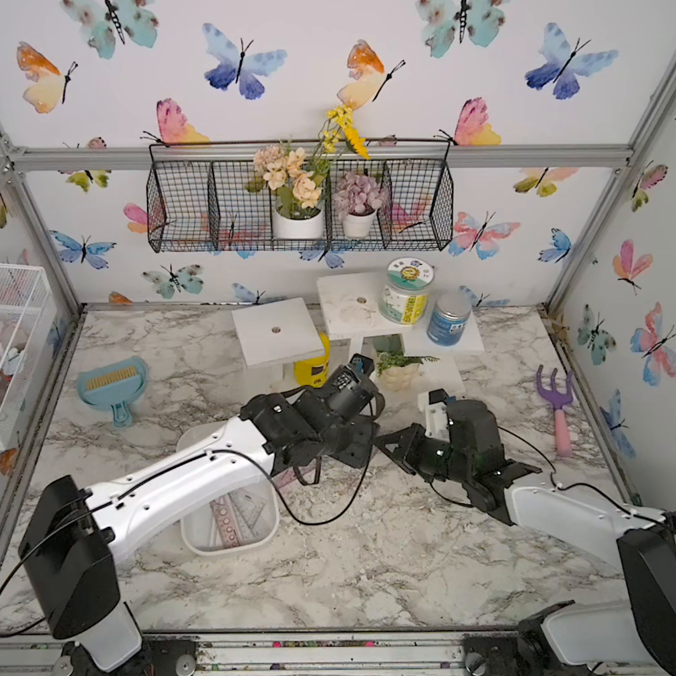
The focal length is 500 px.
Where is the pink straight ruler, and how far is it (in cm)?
(226, 515), 90.4 cm
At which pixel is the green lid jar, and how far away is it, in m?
(404, 297), 0.841 m
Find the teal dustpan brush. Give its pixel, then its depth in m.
(111, 387), 1.064 m
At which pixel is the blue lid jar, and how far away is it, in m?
(446, 325), 0.904 m
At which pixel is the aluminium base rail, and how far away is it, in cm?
(319, 666), 76.3 cm
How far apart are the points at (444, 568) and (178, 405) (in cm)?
59.3
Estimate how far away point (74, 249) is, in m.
1.143
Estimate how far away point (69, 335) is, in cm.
124.2
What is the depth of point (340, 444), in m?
0.655
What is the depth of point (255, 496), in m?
0.925
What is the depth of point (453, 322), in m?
0.901
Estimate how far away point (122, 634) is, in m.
0.597
